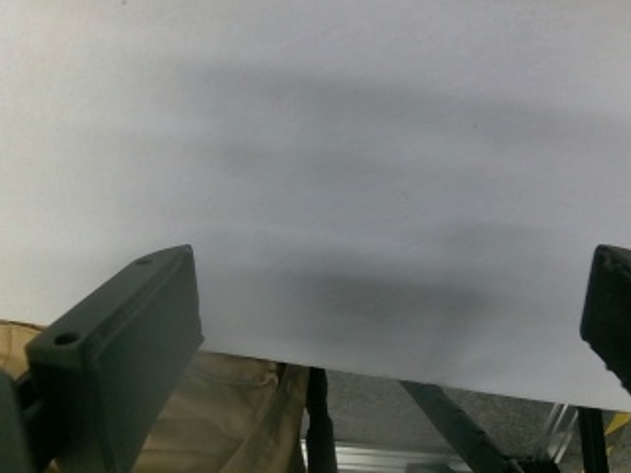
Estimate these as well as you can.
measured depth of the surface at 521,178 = 4.8 inches.
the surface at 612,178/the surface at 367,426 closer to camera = The surface at 612,178.
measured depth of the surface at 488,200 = 4.9 inches.
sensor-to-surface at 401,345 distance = 5.8 inches.
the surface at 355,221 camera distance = 5.1 inches.
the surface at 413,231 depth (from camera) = 5.1 inches.
